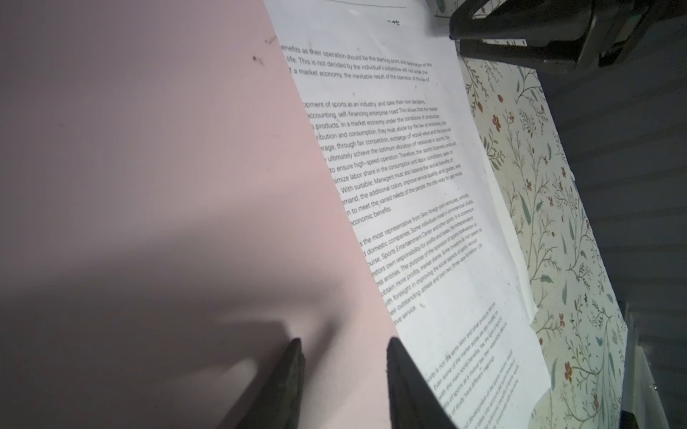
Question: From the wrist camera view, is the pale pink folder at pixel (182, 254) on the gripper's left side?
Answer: yes

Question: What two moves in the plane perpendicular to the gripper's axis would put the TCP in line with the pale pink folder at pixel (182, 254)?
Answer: The gripper should go 5.4 centimetres left and 4.0 centimetres up.

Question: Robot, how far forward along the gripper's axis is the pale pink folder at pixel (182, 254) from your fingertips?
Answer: About 0.7 centimetres, forward only.

